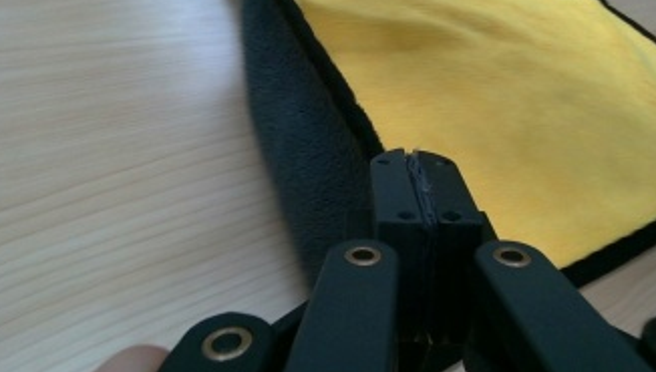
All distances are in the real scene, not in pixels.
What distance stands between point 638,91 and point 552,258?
165 mm

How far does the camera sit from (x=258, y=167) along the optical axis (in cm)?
19.4

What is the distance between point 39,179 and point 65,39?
0.305 ft

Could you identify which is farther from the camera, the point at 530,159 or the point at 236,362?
the point at 530,159

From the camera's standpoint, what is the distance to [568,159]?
21.9 cm

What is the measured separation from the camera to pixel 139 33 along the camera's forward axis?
0.799 feet

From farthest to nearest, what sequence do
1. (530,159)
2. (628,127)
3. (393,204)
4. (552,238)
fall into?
(628,127) → (530,159) → (552,238) → (393,204)

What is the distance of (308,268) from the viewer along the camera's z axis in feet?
0.539

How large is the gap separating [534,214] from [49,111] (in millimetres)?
223

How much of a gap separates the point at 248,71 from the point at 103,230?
0.344 ft

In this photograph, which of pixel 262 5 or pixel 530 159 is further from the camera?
pixel 262 5

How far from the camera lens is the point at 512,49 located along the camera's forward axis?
0.277m

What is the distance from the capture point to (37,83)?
21.2 centimetres

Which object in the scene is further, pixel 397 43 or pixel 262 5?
pixel 397 43

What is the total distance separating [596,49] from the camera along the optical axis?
29.0cm

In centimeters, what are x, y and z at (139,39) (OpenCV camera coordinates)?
(-10.0, -7.8, 24.1)

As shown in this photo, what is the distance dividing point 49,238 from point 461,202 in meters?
0.149

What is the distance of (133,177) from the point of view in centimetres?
18.5

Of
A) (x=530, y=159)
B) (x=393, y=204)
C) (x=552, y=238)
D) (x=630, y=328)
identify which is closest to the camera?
(x=393, y=204)

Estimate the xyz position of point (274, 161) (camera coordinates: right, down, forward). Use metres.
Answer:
(-0.023, -0.011, 0.193)

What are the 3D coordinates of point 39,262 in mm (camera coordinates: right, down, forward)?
(-99, 26, 160)

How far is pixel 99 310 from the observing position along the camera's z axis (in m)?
0.151

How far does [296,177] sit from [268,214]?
0.019 m
